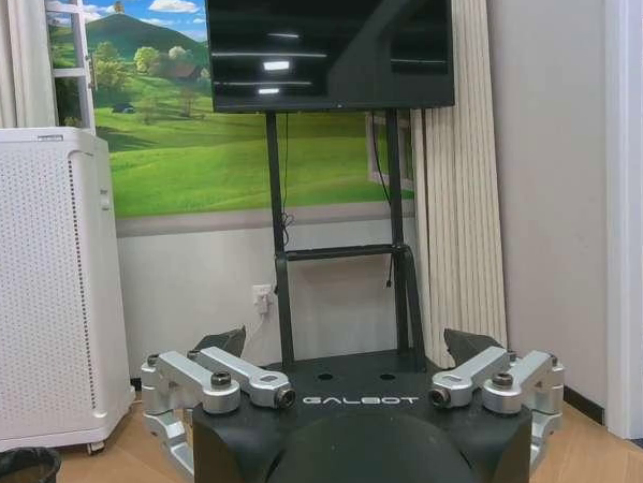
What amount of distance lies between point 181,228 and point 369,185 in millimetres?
853

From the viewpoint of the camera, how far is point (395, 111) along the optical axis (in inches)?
69.33

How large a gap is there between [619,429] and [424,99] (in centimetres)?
133.1

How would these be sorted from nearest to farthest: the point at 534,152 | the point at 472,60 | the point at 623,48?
the point at 623,48
the point at 534,152
the point at 472,60

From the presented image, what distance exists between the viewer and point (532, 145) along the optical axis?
1615 mm

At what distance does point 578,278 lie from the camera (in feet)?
4.747

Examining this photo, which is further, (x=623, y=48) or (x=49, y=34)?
(x=49, y=34)

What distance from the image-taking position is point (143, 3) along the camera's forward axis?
1.738 m

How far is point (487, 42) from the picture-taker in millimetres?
1778

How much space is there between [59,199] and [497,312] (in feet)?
5.718

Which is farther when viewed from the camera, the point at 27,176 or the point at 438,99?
the point at 438,99

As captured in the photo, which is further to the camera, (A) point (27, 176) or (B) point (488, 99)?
(B) point (488, 99)

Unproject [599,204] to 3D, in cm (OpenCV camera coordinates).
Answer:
(89.4, -11.9, 132.6)

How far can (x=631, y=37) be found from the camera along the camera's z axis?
119.2 centimetres

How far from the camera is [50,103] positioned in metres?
1.651

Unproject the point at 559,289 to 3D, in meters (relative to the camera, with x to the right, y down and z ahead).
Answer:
(0.884, 0.178, 1.535)

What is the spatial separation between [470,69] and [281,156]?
894 mm

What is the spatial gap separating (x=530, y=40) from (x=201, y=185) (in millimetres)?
1440

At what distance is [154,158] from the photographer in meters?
1.789

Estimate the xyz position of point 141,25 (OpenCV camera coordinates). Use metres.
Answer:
(-0.755, -0.907, 1.744)

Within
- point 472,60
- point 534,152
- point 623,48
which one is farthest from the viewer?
point 472,60

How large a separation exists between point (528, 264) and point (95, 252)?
1.622m

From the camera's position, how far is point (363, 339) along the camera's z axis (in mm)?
1956
